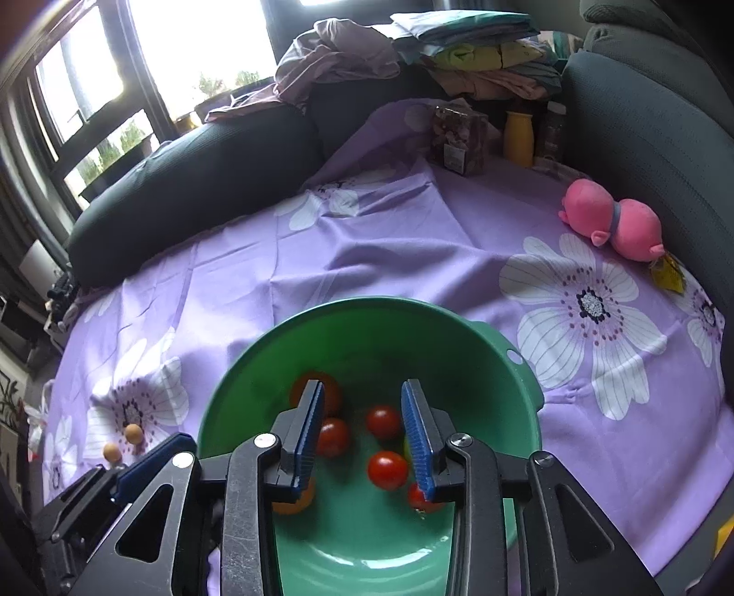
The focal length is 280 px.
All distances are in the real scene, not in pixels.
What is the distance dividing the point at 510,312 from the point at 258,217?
16.80 inches

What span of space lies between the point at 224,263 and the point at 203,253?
81mm

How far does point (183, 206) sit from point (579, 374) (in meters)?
0.684

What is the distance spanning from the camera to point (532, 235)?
322mm

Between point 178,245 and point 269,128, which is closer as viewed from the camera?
point 269,128

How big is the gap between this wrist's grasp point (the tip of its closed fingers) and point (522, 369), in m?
0.088

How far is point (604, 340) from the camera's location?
0.216 meters

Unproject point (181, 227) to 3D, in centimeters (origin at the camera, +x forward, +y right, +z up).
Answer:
(48.2, -38.7, 18.3)

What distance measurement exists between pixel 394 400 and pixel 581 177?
1.792 ft

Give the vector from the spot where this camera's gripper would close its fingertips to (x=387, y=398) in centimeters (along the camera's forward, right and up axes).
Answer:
(8.9, 1.6, -3.0)

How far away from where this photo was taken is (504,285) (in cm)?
26.7

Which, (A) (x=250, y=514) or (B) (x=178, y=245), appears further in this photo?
(B) (x=178, y=245)

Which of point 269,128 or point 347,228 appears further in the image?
point 269,128

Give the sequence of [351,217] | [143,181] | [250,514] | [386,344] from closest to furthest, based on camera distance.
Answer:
1. [250,514]
2. [386,344]
3. [351,217]
4. [143,181]

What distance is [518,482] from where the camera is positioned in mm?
63

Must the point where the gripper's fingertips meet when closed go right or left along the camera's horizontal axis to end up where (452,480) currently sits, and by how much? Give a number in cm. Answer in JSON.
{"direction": "right", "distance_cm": 2.3}

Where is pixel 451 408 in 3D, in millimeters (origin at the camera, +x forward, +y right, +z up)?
(193, 63, -69)

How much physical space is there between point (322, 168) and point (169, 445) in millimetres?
518

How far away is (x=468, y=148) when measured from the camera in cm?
38.9

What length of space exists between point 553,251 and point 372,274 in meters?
0.239

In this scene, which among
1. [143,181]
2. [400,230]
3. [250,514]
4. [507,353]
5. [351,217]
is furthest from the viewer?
[143,181]

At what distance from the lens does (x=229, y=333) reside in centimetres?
29.2

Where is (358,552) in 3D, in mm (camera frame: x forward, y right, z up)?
(146, -5, -167)

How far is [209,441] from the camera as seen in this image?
0.502 feet

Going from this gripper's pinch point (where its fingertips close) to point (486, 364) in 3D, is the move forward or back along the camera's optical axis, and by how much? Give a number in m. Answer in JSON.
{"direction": "forward", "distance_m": 0.028}

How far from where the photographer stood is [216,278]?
0.374 m

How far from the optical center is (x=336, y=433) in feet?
0.615
